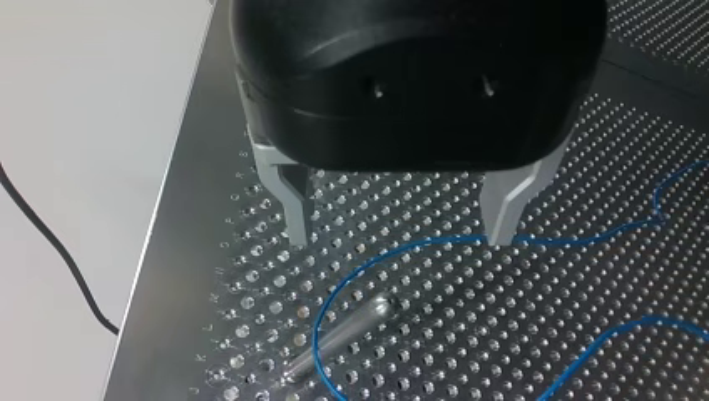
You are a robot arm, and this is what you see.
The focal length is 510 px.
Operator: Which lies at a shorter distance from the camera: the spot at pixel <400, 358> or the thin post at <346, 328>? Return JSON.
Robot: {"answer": "thin post at <346, 328>"}
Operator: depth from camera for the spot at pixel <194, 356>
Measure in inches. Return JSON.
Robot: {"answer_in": 12.8}
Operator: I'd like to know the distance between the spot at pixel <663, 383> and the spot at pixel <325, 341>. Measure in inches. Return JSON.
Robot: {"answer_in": 14.2}
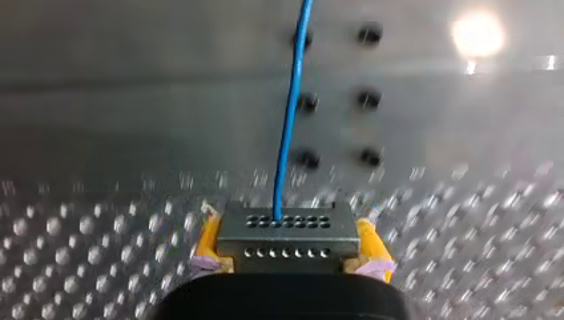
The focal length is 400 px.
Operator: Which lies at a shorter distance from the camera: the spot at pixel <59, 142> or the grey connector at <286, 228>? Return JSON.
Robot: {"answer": "grey connector at <286, 228>"}
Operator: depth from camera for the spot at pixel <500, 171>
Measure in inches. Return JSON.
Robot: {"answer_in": 7.7}
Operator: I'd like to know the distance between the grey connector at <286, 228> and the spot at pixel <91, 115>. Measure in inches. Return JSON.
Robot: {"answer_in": 5.3}
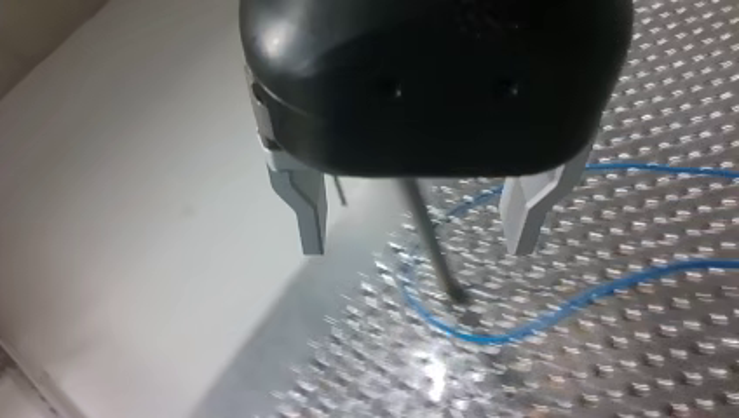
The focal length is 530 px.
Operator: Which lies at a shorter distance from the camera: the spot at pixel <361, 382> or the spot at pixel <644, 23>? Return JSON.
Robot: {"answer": "spot at pixel <361, 382>"}
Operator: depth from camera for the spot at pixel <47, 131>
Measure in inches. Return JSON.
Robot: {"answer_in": 72.2}
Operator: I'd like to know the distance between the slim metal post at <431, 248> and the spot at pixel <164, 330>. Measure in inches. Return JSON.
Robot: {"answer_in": 44.4}
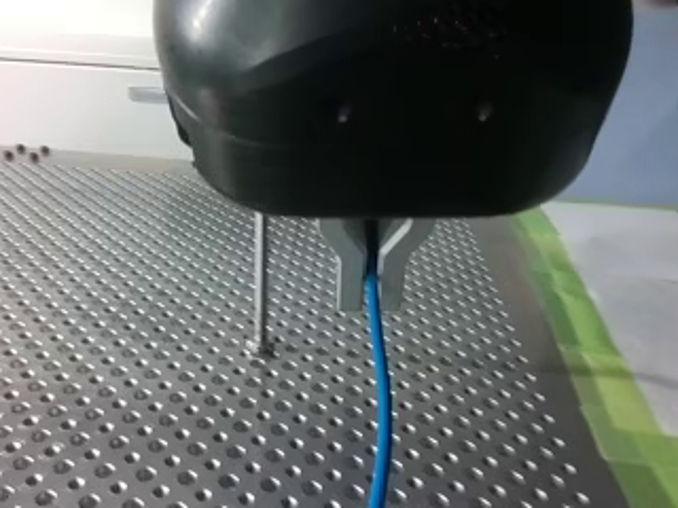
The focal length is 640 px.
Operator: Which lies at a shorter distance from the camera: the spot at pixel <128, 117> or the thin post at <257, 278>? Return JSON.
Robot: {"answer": "thin post at <257, 278>"}
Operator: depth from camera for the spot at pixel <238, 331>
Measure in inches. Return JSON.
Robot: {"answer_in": 16.9}
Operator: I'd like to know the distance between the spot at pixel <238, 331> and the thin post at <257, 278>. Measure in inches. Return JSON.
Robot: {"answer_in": 2.2}
